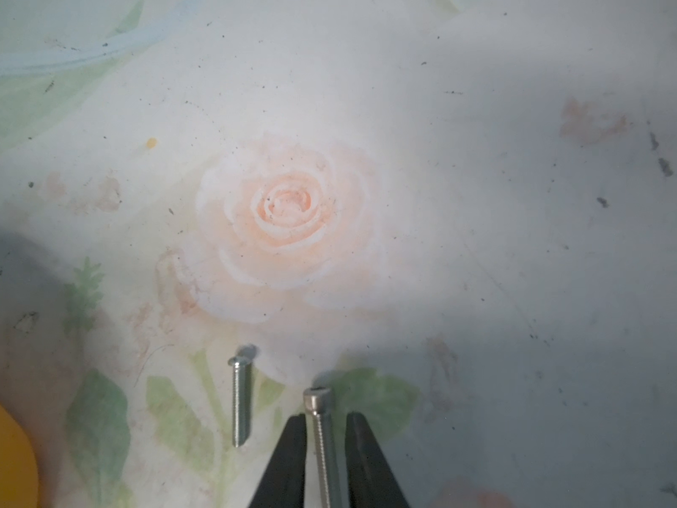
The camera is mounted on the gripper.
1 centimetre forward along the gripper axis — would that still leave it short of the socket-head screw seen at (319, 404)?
yes
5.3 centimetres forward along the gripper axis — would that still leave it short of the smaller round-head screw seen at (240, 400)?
no
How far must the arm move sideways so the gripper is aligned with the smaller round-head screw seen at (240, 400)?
1.4 inches to the left
